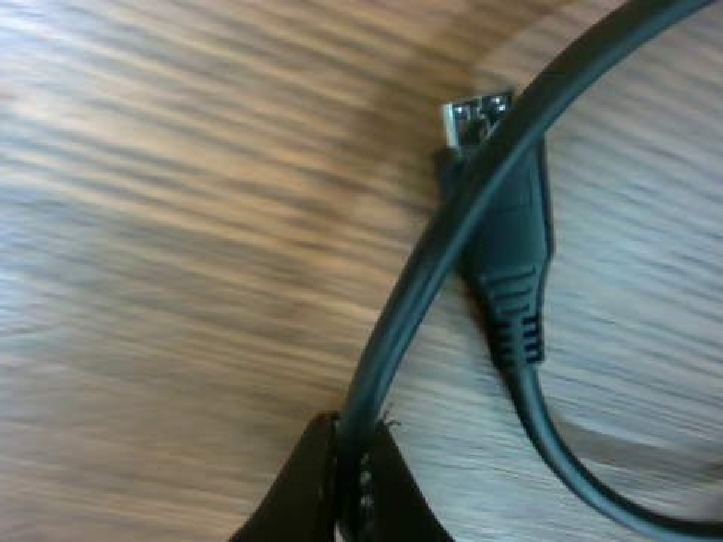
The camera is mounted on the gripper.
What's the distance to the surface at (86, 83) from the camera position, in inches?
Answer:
2.7 in
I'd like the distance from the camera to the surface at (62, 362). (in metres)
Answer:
0.085 m
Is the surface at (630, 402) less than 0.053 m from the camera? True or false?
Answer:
False
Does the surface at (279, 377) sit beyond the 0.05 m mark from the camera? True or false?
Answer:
True
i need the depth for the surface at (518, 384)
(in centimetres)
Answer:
9.5 cm
